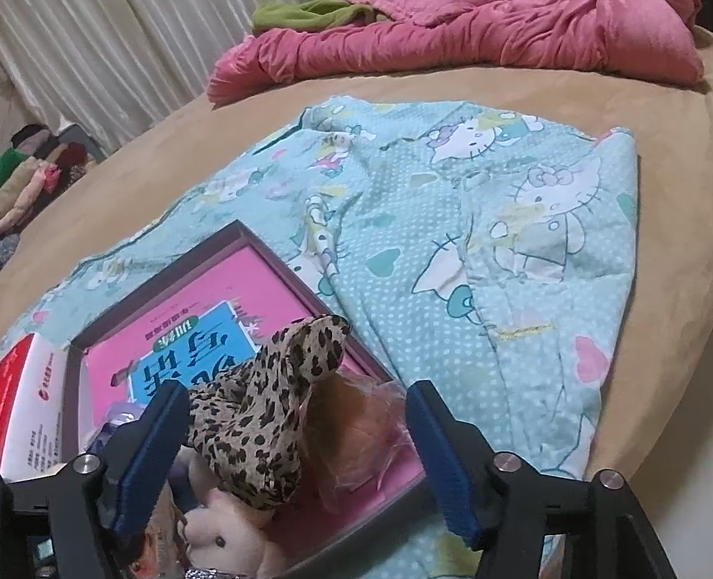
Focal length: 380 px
Estimate how far from the lens the pale plush toy seen at x=223, y=532 is.
1) 3 in
2) 5 in
2)
So how far away from us is pixel x=331, y=60 in this picture?
1) 28 in
2) 19 in
3) 43 in
4) 66 in
1)
How far is the pale plush toy seen at x=223, y=532 to the leopard-print cloth seen at x=259, y=430? Roughly is fine.
2 in
The leopard-print cloth seen at x=259, y=430 and pixel x=111, y=111: how much farther off is the second one?
1) 76 in
2) 36 in
1)
I want the depth gap: how far behind pixel x=218, y=321 is pixel x=414, y=163?
1) 2 in
2) 4 in
1)
